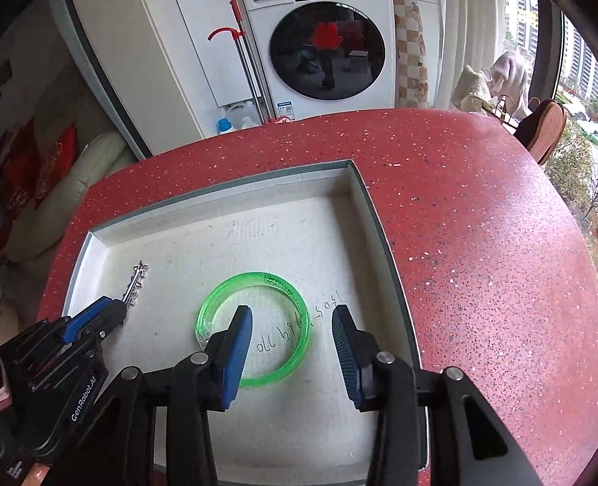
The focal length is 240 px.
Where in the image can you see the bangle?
(297, 298)

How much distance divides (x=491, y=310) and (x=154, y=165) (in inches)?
17.57

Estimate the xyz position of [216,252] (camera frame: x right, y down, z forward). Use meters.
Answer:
(-0.070, 0.008, 0.196)

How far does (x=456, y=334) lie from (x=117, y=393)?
187mm

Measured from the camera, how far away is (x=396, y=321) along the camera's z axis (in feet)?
0.409

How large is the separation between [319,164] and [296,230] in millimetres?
57

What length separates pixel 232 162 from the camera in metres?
0.269

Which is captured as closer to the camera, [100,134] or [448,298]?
[448,298]

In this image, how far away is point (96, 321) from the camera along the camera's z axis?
0.124m

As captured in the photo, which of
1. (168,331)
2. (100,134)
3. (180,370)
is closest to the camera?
(180,370)

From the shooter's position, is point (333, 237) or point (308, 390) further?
point (333, 237)

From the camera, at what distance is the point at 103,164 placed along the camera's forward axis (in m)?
0.654

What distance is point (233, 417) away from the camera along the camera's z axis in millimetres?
123

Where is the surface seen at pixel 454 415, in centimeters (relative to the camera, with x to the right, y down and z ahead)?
(4.6, 4.9, 4.6)

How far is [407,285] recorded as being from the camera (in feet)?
0.521

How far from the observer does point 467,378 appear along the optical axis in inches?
2.30

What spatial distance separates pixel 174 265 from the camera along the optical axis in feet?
0.643

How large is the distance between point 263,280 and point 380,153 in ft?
0.603
